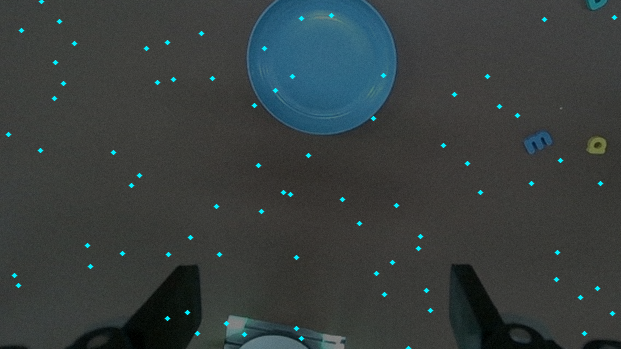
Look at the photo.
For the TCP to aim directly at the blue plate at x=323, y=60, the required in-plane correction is thirty-one millimetres left and ninety-seven millimetres up.
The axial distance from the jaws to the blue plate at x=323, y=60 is four hundred twenty-three millimetres.
